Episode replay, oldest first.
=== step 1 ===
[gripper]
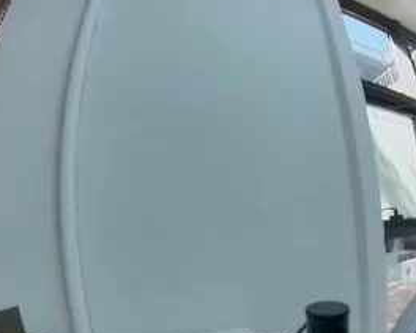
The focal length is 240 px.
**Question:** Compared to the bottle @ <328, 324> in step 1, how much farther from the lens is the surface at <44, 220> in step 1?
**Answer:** Around 0.437 meters deeper.

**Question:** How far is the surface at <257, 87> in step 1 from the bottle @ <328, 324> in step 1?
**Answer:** approx 0.731 meters

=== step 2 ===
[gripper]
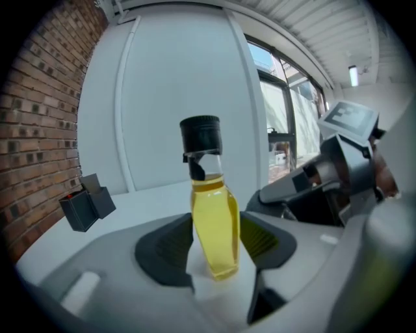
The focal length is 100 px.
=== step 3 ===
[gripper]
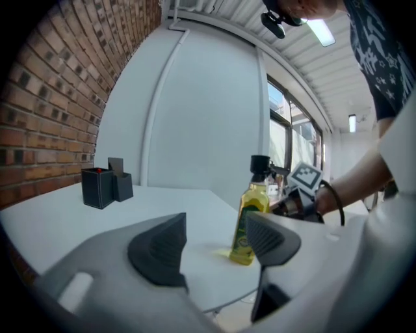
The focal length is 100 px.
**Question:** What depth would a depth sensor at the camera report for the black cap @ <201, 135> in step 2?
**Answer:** 0.080 meters, roughly.

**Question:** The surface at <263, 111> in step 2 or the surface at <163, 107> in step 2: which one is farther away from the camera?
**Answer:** The surface at <263, 111> in step 2, I'd say.

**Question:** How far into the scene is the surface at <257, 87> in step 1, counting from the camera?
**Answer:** Its depth is about 0.753 meters.

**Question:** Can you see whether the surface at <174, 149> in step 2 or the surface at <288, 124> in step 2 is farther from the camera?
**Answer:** Probably the surface at <288, 124> in step 2.

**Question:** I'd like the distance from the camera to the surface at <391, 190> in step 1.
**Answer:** 1.067 meters or so.

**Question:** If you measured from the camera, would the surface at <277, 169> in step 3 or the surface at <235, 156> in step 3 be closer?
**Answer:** The surface at <235, 156> in step 3 is in front.

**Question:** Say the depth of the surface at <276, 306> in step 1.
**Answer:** Its depth is about 0.562 meters.

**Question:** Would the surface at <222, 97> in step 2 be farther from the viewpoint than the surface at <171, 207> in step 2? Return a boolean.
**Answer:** True

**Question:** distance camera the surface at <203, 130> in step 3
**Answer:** Estimated at 0.644 meters.

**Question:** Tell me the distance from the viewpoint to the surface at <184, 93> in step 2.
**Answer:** Looks like 0.482 meters.

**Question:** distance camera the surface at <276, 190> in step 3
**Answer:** About 1.379 meters.

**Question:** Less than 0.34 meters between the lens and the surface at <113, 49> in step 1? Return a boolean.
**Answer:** False

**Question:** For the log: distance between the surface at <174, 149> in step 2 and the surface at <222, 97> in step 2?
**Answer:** Around 0.442 meters, point to point.

